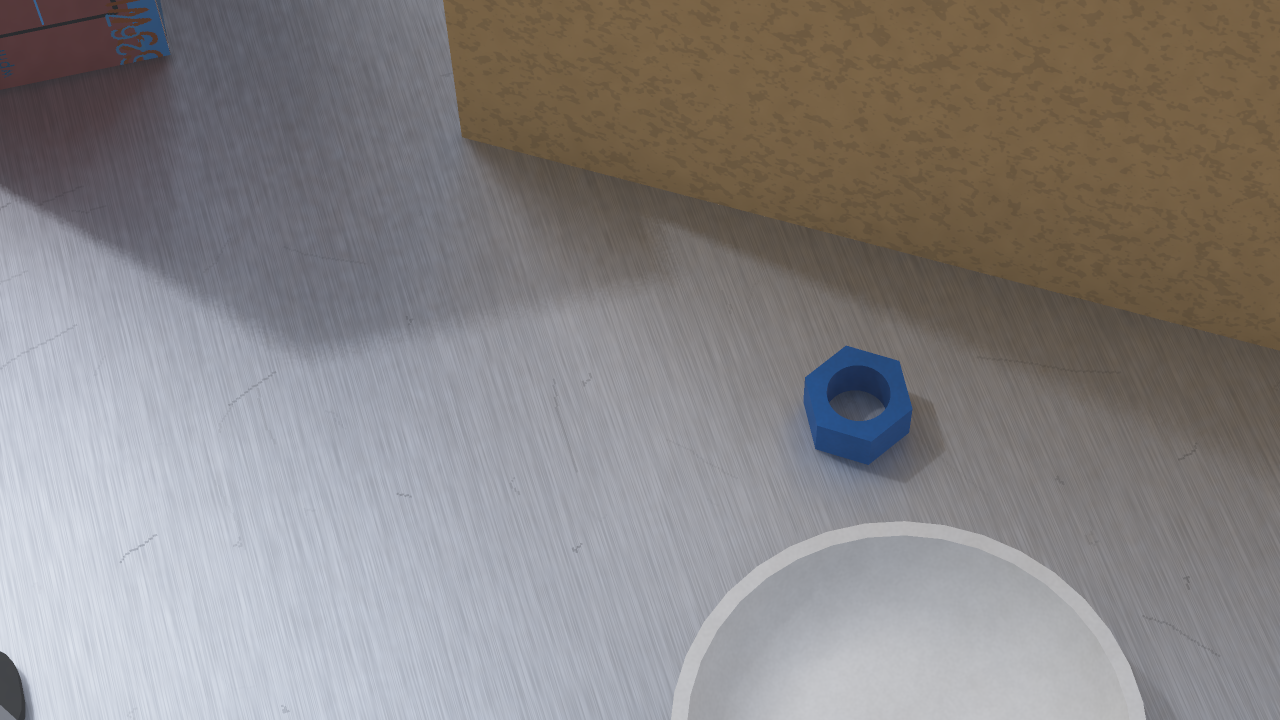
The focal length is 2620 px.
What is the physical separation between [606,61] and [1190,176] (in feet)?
0.383

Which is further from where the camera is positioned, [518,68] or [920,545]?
[518,68]

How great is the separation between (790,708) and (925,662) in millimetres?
27

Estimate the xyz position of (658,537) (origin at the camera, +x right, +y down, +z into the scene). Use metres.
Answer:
(0.004, 0.035, 0.515)

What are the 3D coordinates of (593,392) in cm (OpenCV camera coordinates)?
(-0.9, 0.7, 53.2)

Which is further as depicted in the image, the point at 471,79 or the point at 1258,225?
the point at 471,79

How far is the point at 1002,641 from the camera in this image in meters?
0.496

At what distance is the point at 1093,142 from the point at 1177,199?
21 millimetres

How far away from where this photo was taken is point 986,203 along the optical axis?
20.57 inches

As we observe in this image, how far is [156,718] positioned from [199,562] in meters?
0.033

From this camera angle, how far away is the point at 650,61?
518mm

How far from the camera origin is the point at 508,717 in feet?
1.631

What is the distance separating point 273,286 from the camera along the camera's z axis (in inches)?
21.50

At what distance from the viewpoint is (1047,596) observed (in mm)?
490

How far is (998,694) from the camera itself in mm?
493

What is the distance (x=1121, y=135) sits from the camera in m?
0.490

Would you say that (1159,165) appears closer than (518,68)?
Yes
